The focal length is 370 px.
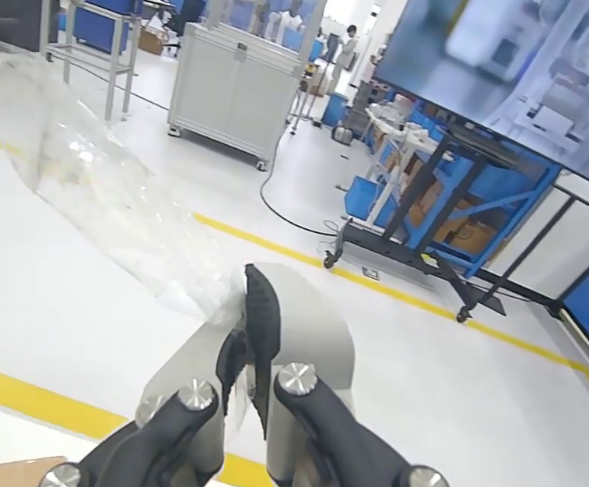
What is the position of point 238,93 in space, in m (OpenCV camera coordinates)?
(-0.487, -1.192, 3.159)

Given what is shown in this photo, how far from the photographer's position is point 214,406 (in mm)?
78

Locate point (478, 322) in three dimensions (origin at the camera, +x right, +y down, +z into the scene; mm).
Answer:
(1245, 551, 2609)

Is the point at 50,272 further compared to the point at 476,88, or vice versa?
the point at 476,88

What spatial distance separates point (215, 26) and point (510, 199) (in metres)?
2.585

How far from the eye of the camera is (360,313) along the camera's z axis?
2.119 meters

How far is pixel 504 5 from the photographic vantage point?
1966mm

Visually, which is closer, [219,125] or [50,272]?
[50,272]

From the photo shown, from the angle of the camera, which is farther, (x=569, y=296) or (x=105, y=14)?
(x=569, y=296)

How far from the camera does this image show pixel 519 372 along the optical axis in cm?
226.5

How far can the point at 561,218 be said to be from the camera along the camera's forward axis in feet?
9.842

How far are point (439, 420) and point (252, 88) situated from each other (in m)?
2.715

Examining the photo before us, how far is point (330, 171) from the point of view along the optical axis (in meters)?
4.200

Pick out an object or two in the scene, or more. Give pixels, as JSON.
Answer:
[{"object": "clear tape", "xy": [87, 170]}]

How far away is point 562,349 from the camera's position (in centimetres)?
278.9

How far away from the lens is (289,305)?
0.346 ft

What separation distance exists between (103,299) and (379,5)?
17.560 feet

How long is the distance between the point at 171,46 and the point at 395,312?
204.40 inches
